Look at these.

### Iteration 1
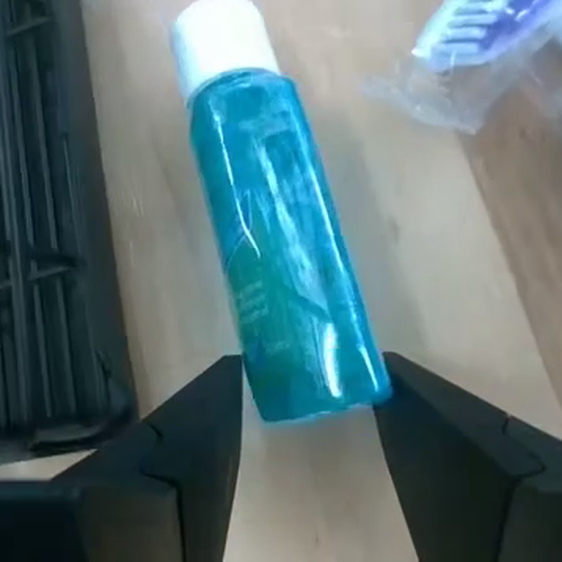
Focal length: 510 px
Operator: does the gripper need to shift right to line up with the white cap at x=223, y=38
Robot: no

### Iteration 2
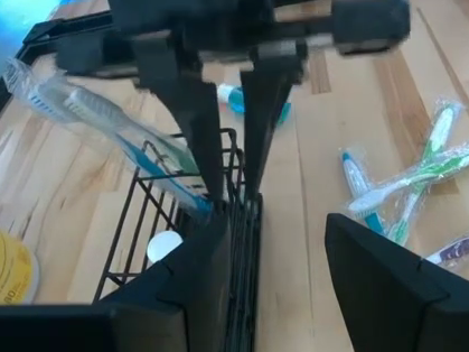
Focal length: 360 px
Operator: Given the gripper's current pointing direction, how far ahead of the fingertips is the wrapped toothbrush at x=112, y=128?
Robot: 110 mm
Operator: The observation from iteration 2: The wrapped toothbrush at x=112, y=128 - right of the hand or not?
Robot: no
